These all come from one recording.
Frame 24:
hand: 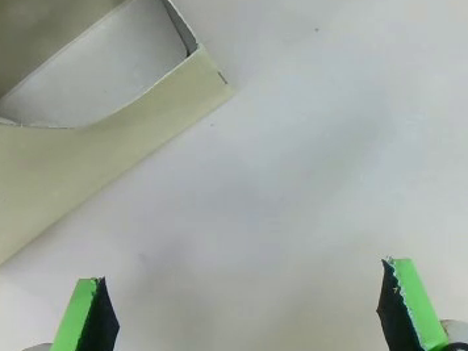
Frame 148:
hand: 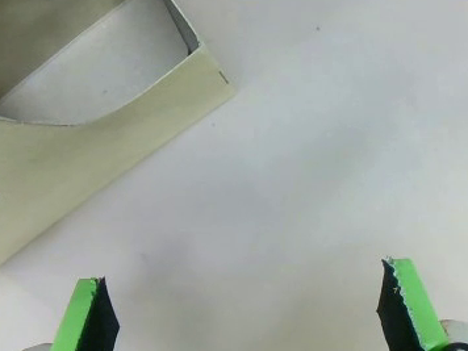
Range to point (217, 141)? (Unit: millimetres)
Depth: 249 mm.

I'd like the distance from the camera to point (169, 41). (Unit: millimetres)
Maybe 254 mm.

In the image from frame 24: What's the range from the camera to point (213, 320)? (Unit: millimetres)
Close to 246 mm.

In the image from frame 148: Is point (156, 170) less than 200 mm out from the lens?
No.

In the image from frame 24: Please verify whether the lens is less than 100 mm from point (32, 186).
No.

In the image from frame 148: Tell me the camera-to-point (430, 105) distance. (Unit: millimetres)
Looks like 233 mm.

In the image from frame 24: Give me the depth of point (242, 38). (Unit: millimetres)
249 mm or so.

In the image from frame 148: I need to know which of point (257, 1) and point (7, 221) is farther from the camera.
Point (257, 1) sits farther back.

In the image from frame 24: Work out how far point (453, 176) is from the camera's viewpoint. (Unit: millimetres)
231 mm from the camera.

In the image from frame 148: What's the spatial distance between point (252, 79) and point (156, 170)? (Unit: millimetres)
Around 71 mm, point to point.

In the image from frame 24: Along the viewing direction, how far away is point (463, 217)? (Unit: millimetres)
About 229 mm.

